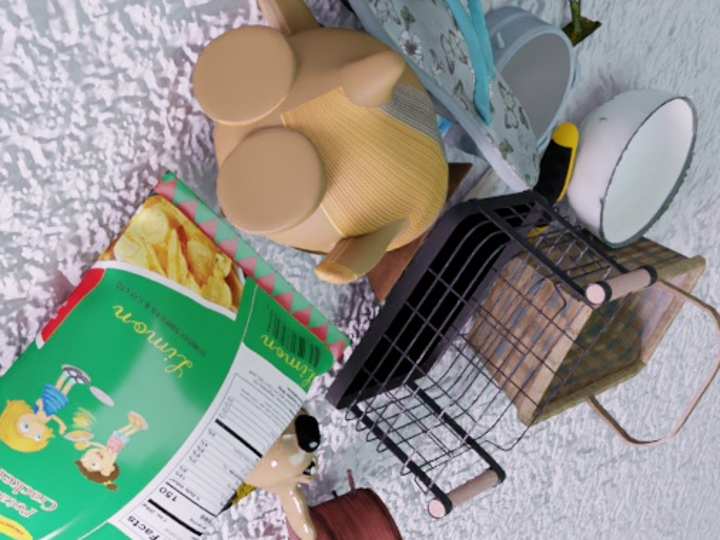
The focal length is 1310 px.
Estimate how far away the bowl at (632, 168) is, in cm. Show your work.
Edges: (630, 90), (630, 242)
Physical span ~ 14.2 cm
Span in pixels = 242 - 90 = 152 px
Depth = focal length * physical span / span in pixels = 1310 * 14.2 / 152 = 122.4 cm
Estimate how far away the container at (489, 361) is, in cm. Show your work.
Edges: (639, 265), (436, 518)
Physical span ~ 26.1 cm
Span in pixels = sqrt((639 - 436)**2 + (518 - 265)**2) = 324 px
Depth = focal length * physical span / span in pixels = 1310 * 26.1 / 324 = 105.5 cm
